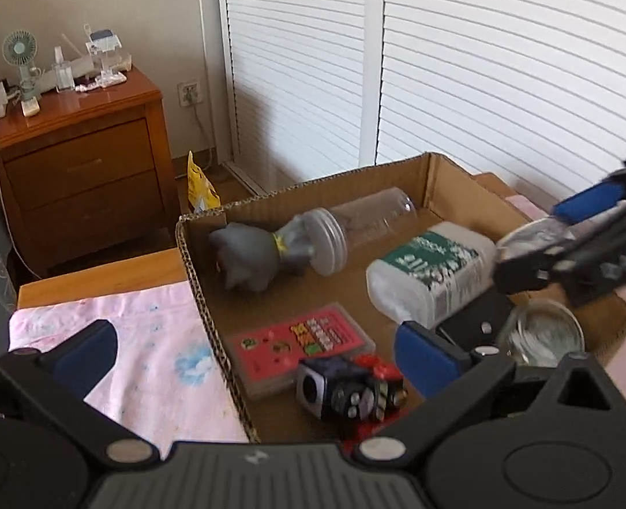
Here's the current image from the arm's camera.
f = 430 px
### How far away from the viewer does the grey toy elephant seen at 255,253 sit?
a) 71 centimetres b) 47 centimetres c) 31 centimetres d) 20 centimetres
c

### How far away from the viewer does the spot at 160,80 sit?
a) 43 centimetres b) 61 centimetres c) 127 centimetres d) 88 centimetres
c

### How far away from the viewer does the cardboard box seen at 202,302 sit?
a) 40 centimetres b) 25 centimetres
b

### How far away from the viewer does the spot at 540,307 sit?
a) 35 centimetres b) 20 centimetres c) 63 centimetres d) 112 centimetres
b

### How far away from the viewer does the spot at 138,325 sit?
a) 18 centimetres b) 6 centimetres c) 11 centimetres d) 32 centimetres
d

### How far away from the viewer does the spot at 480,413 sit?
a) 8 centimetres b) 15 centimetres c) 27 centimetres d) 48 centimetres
a

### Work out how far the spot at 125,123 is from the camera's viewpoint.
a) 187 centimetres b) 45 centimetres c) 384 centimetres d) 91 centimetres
d

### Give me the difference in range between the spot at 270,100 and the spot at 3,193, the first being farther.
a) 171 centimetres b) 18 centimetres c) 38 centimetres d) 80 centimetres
c

